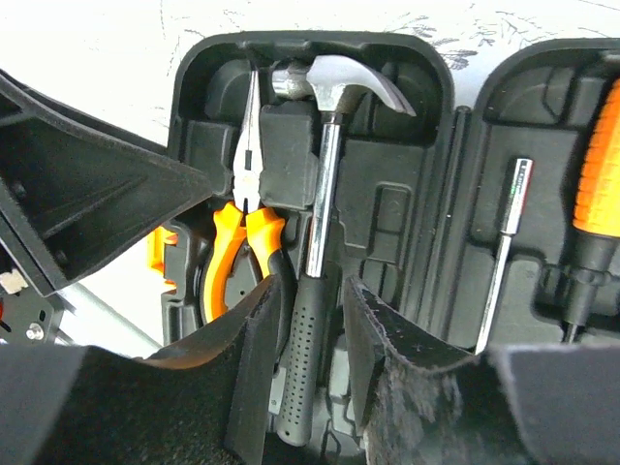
Query: Should an alarm that triggers when the screwdriver seen at (597, 205) is right of the gripper in the camera view stay silent?
Result: No
Query: If the photo were read like a map with north at the top, which of the orange-handled pliers seen at (263, 227) or the hammer seen at (336, 79) would be further north?
Result: The hammer
Query: With scissors working down from the picture's top, which of the hammer seen at (336, 79) or the screwdriver seen at (597, 205) do they reach first?
Result: The hammer
Query: If I push the screwdriver seen at (597, 205) from its right side, will it move toward the centre or away from the centre of the photo?
Result: Toward the centre
